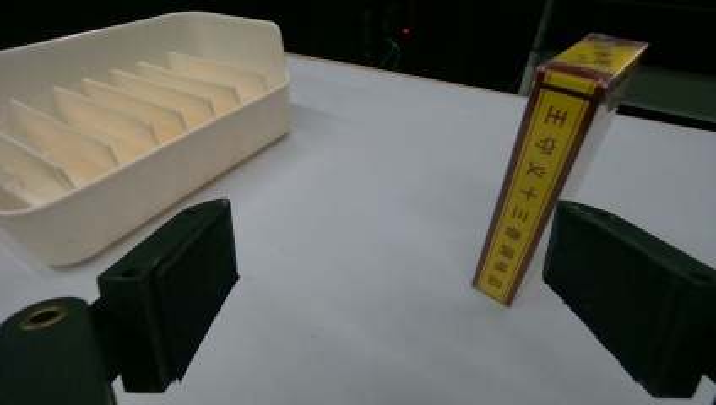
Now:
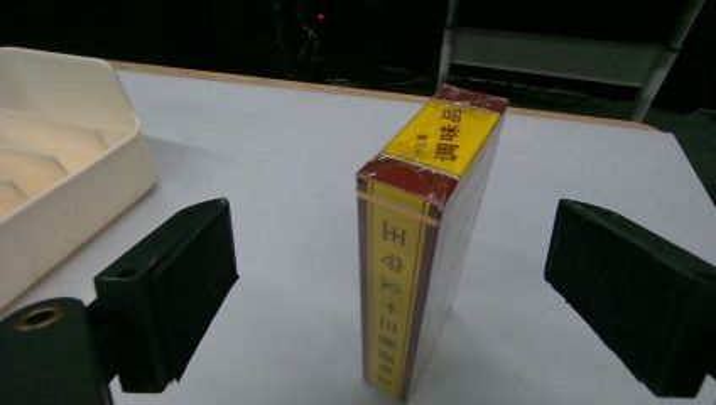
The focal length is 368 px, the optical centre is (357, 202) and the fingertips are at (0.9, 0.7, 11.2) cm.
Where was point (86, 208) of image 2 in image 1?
[246, 134]
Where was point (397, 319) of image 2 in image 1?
[531, 206]
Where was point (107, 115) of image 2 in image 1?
[264, 67]
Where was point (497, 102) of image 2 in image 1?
[639, 43]
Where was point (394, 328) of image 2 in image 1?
[525, 216]
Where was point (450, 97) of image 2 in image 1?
[597, 39]
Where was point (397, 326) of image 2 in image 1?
[529, 214]
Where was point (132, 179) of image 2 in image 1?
[276, 121]
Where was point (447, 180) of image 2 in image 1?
[608, 74]
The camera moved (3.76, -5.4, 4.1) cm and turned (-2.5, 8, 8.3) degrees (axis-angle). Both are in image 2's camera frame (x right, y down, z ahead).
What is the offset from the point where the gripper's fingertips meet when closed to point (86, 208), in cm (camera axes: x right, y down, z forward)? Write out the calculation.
Same point in image 1: (246, 134)
Lens distortion: small
Without the rotation = (246, 134) rotated by (2.5, -8, -8.3) degrees = (175, 135)
Parallax in x = 175 − 86 = 89 px
Pixels from centre = 175 − 357 = -182 px
Depth = (focal length × move right − pixels from centre × move ahead) ÷ parallax = (368 × 3.76 − (-182) × 4.1) ÷ 89 = (1383.68 − (-746.2)) ÷ 89 = 2129.88 ÷ 89 = 23.9 cm
Right of the camera = (x − centre x) × depth ÷ focal length = (86 − 357) × 23.9 ÷ 368 = -17.6 cm
Down from the camera = (y − centre y) × depth ÷ focal length = (208 − 202) × 23.9 ÷ 368 = 0.4 cm
Offset = (right, down, depth) − fingertips = (-17.6, 0.4, 23.9) − (0.9, 0.7, 11.2) = (-18.5, -0.3, 12.7) cm
Between the fingers? no
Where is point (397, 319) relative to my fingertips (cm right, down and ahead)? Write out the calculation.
Same point in image 1: (531, 206)
Lens distortion: small
Without the rotation = (531, 206) rotated by (2.5, -8, -8.3) degrees = (470, 170)
Parallax in y = 170 − 319 = -149 px
Pixels from centre = 170 − 202 = -32 px
Depth = (focal length × move down − pixels from centre × move ahead) ÷ parallax = (368 × (-5.4) − (-32) × 4.1) ÷ (-149) = (-1987.2 − (-131.2)) ÷ (-149) = -1856 ÷ (-149) = 12.5 cm
Right of the camera = (x − centre x) × depth ÷ focal length = (397 − 357) × 12.5 ÷ 368 = 1.4 cm
Down from the camera = (y − centre y) × depth ÷ focal length = (319 − 202) × 12.5 ÷ 368 = 4.0 cm
Offset = (right, down, depth) − fingertips = (1.4, 4.0, 12.5) − (0.9, 0.7, 11.2) = (0.5, 3.3, 1.3) cm
Between the fingers? no
